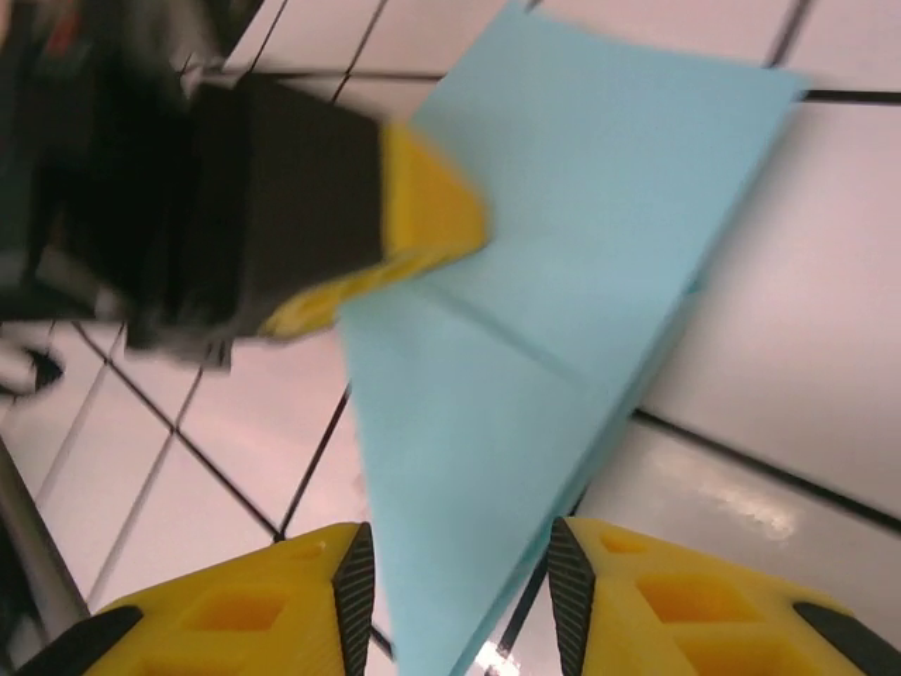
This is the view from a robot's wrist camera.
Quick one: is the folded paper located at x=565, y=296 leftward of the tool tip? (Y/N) N
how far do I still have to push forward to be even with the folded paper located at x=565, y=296 0.07 m
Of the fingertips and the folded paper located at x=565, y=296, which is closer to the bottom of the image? the fingertips
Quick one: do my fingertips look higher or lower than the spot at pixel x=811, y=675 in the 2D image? higher
